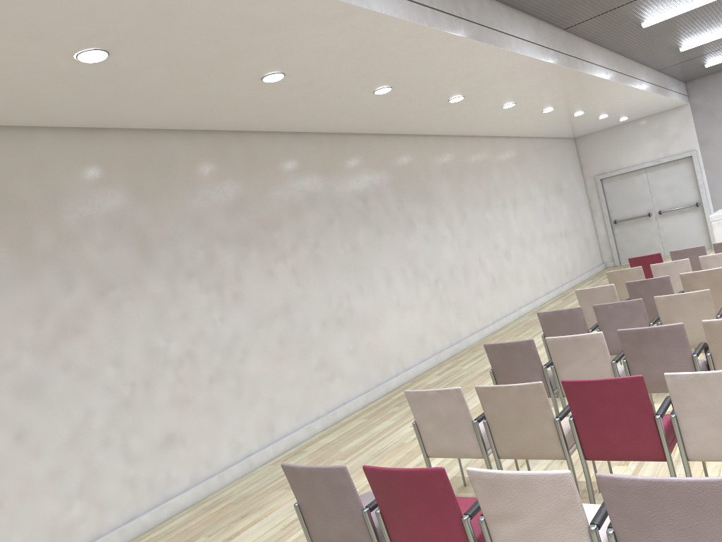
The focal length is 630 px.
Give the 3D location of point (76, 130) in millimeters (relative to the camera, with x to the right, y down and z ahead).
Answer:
(-2492, -1231, 5476)

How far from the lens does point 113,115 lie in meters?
5.34

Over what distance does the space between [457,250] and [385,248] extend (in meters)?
2.06

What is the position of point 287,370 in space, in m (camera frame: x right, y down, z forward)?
(-0.82, 1.10, 6.96)

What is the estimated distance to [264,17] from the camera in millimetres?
4066

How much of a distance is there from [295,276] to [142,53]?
3.55m

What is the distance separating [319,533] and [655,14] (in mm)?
7912

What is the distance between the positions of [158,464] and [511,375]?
3.18 m

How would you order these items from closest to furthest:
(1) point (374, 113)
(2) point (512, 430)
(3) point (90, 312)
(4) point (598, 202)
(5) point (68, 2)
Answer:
1. (5) point (68, 2)
2. (2) point (512, 430)
3. (3) point (90, 312)
4. (1) point (374, 113)
5. (4) point (598, 202)

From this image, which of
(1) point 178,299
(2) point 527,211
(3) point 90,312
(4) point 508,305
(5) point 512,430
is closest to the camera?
(5) point 512,430

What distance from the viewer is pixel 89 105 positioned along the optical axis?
4.95m

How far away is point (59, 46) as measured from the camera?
12.4 feet

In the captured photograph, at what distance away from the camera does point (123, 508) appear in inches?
206

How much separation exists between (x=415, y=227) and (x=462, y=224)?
1525 millimetres

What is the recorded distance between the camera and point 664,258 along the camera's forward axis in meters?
15.5

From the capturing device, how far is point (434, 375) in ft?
28.3

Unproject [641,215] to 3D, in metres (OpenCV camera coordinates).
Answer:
(7.10, -1.41, 15.81)

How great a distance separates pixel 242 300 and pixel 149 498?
213 cm

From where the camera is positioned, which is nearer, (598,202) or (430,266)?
(430,266)

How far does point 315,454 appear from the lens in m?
6.30

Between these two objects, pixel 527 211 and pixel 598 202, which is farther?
pixel 598 202

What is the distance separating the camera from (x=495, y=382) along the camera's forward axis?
208 inches

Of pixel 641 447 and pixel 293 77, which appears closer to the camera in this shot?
pixel 641 447
